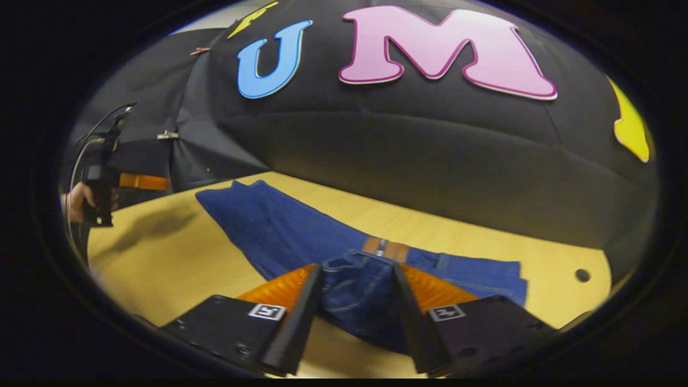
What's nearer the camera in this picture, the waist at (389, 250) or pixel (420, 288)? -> pixel (420, 288)
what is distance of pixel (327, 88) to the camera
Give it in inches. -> 13.7 inches
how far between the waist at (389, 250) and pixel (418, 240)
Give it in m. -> 0.093 meters
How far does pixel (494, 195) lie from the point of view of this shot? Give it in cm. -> 27.5 centimeters
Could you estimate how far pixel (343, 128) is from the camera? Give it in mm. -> 378 millimeters
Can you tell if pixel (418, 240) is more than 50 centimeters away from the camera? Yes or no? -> no
